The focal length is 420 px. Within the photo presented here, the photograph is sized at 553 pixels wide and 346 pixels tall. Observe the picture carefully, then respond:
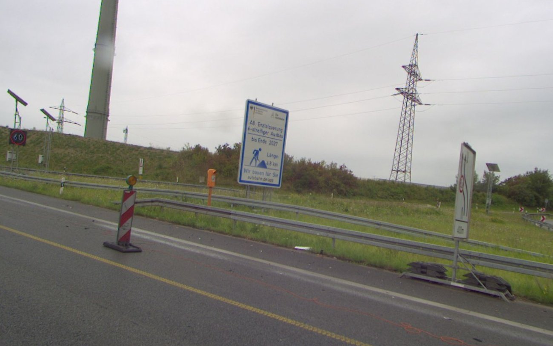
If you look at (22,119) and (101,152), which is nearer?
(22,119)

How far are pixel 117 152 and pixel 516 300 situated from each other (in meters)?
61.7

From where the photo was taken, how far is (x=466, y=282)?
9.07 metres

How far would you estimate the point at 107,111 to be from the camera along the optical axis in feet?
262

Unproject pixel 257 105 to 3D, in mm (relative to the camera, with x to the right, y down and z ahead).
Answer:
(-973, -3339, 22172)

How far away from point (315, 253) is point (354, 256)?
3.76ft

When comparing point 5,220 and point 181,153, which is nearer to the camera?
point 5,220

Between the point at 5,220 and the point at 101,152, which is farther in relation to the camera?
the point at 101,152

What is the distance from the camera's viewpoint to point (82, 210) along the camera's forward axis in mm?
16250

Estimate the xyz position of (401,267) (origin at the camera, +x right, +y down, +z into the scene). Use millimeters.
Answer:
(3107, 2257, 10208)

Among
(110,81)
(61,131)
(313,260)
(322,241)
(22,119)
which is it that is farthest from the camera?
(110,81)

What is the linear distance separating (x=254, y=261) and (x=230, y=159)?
5580 centimetres

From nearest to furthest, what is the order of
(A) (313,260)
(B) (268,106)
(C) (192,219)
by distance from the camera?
(A) (313,260)
(C) (192,219)
(B) (268,106)

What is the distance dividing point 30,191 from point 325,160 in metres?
49.9

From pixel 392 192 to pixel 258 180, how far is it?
51.0 m

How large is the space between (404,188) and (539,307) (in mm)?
65353

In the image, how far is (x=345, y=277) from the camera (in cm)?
846

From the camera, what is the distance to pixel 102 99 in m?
79.0

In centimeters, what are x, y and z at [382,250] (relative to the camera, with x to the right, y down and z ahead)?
(305, 212, 1182)

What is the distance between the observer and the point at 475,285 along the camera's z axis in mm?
8568

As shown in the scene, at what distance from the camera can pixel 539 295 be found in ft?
27.9

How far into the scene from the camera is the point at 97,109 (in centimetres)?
7868

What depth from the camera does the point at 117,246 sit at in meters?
8.66
